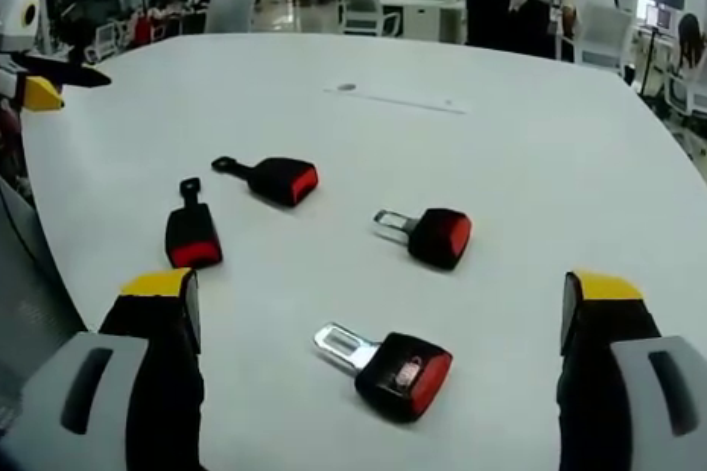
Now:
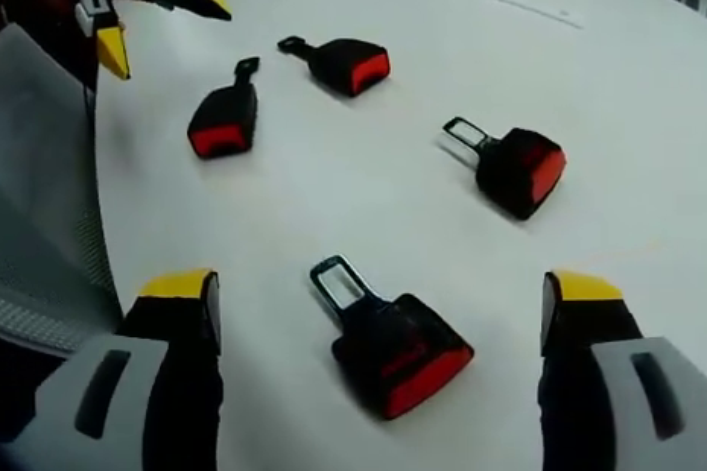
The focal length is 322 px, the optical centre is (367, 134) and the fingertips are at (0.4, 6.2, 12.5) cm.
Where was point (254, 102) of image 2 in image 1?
[211, 219]
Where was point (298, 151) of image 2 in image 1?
[263, 256]
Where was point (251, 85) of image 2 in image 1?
[204, 205]
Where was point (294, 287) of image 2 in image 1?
[303, 355]
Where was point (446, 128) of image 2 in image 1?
[376, 220]
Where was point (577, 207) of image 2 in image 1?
[491, 255]
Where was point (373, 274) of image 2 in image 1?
[360, 329]
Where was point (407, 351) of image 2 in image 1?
[409, 363]
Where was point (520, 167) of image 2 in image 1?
[440, 235]
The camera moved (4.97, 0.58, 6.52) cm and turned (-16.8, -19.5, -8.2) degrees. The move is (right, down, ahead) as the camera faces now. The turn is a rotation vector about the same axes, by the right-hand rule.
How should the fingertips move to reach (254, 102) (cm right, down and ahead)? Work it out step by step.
In image 1: (211, 219)
Lens distortion: too large to triangulate
Estimated depth ≈ 27.3 cm
Right of the camera ≈ -10.0 cm
Down from the camera ≈ -2.9 cm
Offset = (right, down, depth) − fingertips = (-10.0, -2.9, 27.3) − (0.4, 6.2, 12.5) = (-10.4, -9.1, 14.8) cm
Is that point where the fingertips would close? no
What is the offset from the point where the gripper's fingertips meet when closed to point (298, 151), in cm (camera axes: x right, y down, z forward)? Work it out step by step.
In image 1: (263, 256)
Lens distortion: too large to triangulate
Estimated depth ≈ 25.0 cm
Right of the camera = (x − centre x) × depth ÷ focal length = (298 − 367) × 25.0 ÷ 322 = -5.4 cm
Down from the camera = (y − centre y) × depth ÷ focal length = (151 − 134) × 25.0 ÷ 322 = 1.3 cm
Offset = (right, down, depth) − fingertips = (-5.4, 1.3, 25.0) − (0.4, 6.2, 12.5) = (-5.8, -4.9, 12.5) cm
Is that point where the fingertips would close? no
